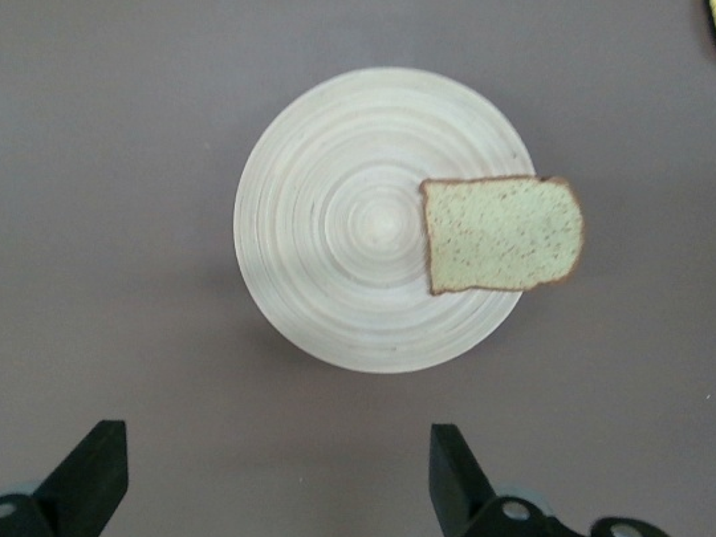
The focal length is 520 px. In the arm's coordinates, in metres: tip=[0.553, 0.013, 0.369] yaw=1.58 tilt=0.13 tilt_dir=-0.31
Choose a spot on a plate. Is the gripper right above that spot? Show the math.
Plate: pixel (328, 227)
Spot straight below the gripper: (317, 225)
Error right in the picture ~ 0.011 m
Error up in the picture ~ -0.002 m
Picture right, in the arm's axes = (cos(yaw), sin(yaw)) = (cos(1.58), sin(1.58)) = (-0.009, 1.000)
Picture up, in the arm's axes = (-sin(yaw), cos(yaw)) = (-1.000, -0.009)
Move = error right * picture right + error up * picture up = 0.011 * (-0.009, 1.000) + (-0.002) * (-1.000, -0.009) = (0.002, 0.011) m
New position = tip + move = (0.553, 0.013) + (0.002, 0.011) = (0.555, 0.024) m
Length of the move = sqrt(0.002**2 + 0.011**2) = 0.011 m
Lined up (within 0.02 m)? 0.011 < 0.02, so yes
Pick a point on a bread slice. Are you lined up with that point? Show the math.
Bread slice: pixel (504, 234)
Spot straight below the gripper: (317, 225)
Error right in the picture ~ 0.177 m
Error up in the picture ~ -0.003 m
Picture right, in the arm's axes = (cos(yaw), sin(yaw)) = (cos(1.58), sin(1.58)) = (-0.009, 1.000)
Picture up, in the arm's axes = (-sin(yaw), cos(yaw)) = (-1.000, -0.009)
Move = error right * picture right + error up * picture up = 0.177 * (-0.009, 1.000) + (-0.003) * (-1.000, -0.009) = (0.001, 0.177) m
New position = tip + move = (0.553, 0.013) + (0.001, 0.177) = (0.554, 0.190) m
Length of the move = sqrt(0.001**2 + 0.177**2) = 0.177 m
Lined up (within 0.02 m)? 0.177 >= 0.02, so no
